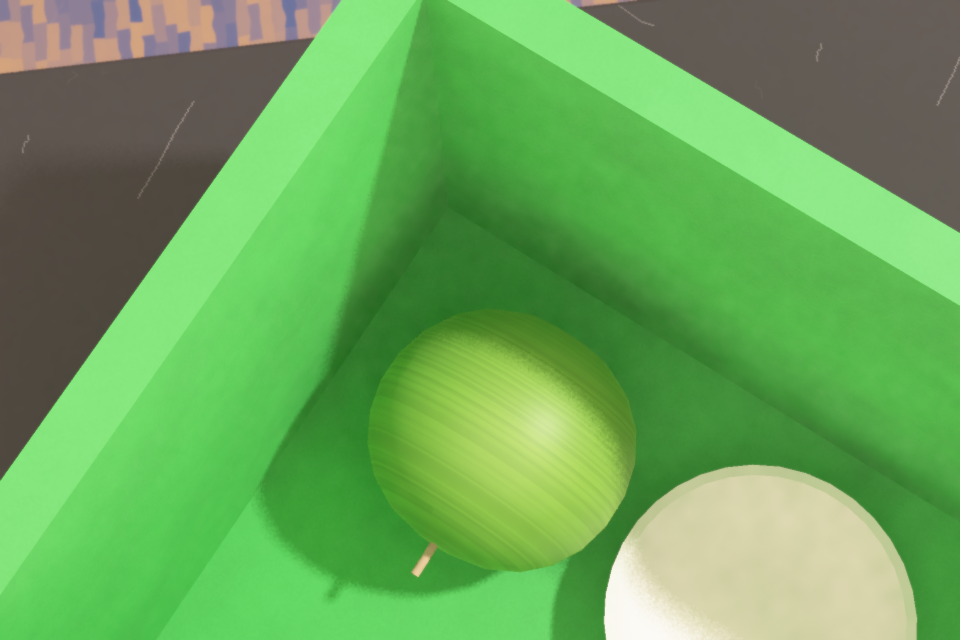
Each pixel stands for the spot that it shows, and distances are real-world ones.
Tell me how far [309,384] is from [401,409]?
52mm

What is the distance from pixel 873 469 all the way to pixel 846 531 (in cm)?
2.8

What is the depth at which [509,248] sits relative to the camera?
53.7 centimetres

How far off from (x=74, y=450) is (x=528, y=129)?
0.141 m

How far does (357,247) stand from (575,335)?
3.86 inches

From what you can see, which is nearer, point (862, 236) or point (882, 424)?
point (862, 236)

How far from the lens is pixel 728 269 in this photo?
430 millimetres

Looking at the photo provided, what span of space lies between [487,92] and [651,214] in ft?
0.170

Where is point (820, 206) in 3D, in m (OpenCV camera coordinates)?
(0.073, -0.024, 0.365)

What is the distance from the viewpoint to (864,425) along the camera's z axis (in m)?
0.483

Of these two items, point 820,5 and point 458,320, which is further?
point 820,5

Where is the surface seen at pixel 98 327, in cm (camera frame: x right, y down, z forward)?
(-12.1, 0.2, 53.6)

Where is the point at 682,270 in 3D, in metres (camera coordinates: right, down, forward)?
(0.054, -0.013, 0.453)

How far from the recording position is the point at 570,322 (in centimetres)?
53.1

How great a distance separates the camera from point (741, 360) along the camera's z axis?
1.634 ft

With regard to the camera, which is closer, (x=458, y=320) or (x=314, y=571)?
(x=458, y=320)

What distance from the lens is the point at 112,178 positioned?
54.7cm

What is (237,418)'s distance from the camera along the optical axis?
44.6 cm

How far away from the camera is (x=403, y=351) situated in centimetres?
47.7

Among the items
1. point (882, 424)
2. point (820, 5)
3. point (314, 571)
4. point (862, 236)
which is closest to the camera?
point (862, 236)

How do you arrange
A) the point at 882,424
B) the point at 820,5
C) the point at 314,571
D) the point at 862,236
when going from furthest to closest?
the point at 820,5 > the point at 314,571 > the point at 882,424 > the point at 862,236

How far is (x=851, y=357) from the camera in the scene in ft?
1.425

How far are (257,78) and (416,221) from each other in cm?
8.6
